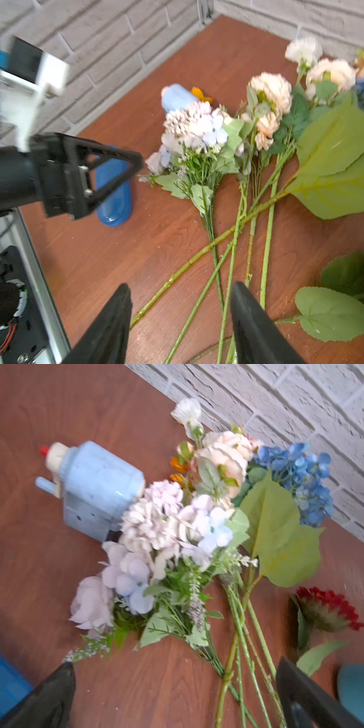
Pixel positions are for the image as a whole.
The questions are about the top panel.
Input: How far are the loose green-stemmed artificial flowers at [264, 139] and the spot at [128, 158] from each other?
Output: 225 millimeters
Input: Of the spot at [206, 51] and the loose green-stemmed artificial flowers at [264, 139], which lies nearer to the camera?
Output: The loose green-stemmed artificial flowers at [264, 139] sits closer.
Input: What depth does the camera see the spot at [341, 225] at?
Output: 307 millimeters or so.
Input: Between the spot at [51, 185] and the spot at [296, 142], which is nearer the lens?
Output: Going with the spot at [51, 185].
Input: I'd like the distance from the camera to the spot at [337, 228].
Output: The camera is 306 millimeters from the spot at [337, 228].
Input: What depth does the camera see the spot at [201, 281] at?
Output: Roughly 318 millimeters from the viewpoint.
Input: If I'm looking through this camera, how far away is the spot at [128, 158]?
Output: The spot at [128, 158] sits about 214 millimeters away.
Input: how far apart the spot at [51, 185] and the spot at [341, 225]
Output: The distance is about 379 millimeters.
